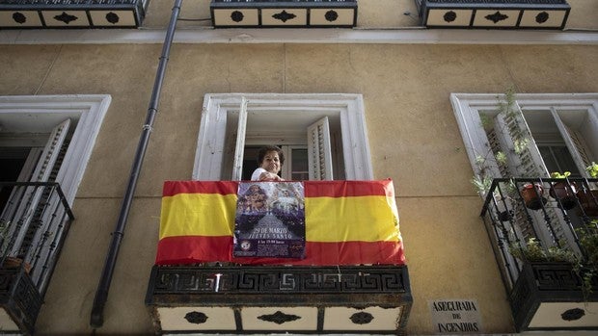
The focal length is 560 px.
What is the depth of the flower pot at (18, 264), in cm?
555.5
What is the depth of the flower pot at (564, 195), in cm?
600.4
